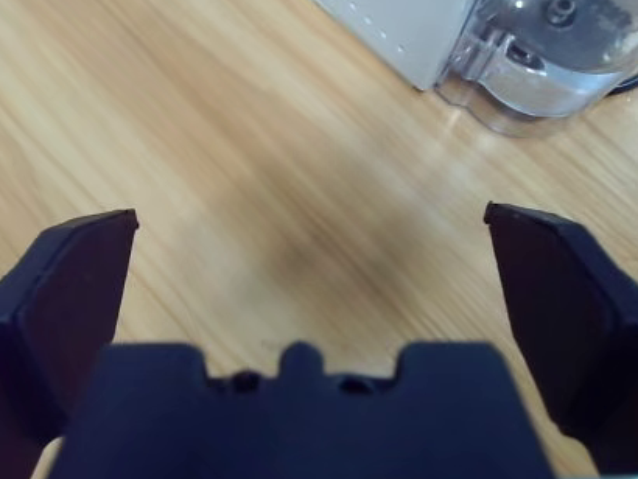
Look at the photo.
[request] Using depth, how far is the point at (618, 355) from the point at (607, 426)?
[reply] 1.5cm
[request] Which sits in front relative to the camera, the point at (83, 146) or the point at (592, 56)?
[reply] the point at (592, 56)
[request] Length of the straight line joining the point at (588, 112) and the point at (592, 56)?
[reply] 8.1cm
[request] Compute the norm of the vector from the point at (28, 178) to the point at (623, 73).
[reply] 29.4cm
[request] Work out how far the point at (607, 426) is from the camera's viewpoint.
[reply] 8.4cm
